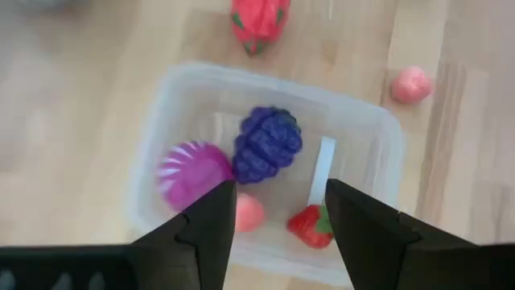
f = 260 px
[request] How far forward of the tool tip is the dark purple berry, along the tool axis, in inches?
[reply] 2.9
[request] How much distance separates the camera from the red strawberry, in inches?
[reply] 7.5
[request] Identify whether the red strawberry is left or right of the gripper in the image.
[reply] right
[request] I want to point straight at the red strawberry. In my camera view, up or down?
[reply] down
